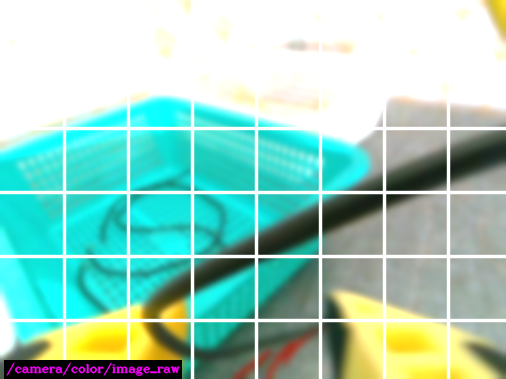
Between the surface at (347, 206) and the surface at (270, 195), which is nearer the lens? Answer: The surface at (347, 206)
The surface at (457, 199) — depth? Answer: 0.365 m
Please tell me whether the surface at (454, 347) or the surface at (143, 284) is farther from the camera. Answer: The surface at (143, 284)
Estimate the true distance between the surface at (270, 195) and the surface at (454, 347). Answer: 0.300 m
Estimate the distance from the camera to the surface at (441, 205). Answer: 0.360 m
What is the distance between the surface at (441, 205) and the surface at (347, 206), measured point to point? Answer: 0.377 m
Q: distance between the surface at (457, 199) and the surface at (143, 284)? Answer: 0.354 m
